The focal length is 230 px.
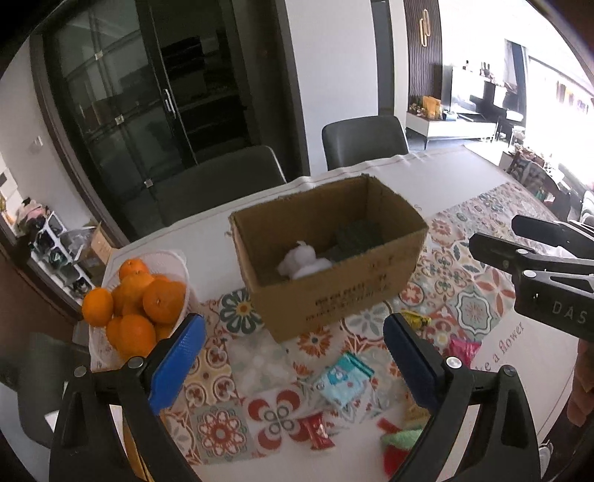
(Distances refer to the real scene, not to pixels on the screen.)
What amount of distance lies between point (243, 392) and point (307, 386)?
0.096m

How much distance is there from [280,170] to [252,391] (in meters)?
0.550

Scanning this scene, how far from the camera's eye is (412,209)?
0.274m

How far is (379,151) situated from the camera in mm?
730

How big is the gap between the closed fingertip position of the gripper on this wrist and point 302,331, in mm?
211

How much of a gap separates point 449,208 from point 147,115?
1.544 meters

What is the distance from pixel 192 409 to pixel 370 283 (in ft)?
1.091

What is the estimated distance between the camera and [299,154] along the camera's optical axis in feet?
4.824

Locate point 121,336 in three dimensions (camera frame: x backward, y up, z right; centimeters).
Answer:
(-23.9, -12.0, -24.4)

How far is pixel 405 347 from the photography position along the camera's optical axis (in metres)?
0.084

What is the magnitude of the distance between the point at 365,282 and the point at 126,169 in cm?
159.1

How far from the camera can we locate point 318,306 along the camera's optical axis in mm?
280

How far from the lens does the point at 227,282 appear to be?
0.428m

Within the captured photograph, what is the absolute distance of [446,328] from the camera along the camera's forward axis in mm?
301

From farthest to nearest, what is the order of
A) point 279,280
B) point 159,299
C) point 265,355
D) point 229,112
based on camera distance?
1. point 229,112
2. point 279,280
3. point 265,355
4. point 159,299

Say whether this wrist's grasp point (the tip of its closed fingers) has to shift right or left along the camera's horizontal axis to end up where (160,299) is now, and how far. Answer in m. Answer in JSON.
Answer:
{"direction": "left", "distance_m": 0.192}

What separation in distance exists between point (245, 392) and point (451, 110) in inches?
146.99

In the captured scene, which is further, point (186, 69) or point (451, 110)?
point (451, 110)

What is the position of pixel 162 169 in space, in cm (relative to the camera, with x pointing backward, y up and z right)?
(-126.0, 54.5, -87.1)

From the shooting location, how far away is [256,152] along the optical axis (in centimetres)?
58.2

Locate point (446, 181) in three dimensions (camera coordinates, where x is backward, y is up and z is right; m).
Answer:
(-0.563, 0.215, 0.464)

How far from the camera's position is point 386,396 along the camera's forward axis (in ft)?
0.839

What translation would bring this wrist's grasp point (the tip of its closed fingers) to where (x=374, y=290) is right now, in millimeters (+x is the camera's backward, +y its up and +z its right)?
(-176, -19, 114)

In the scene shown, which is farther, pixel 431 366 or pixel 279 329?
pixel 279 329

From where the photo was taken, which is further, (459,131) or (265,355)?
(459,131)

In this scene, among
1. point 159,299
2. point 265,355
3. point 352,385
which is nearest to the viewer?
point 352,385

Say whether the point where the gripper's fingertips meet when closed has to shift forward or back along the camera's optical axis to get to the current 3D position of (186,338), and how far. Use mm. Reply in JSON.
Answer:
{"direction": "back", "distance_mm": 40}
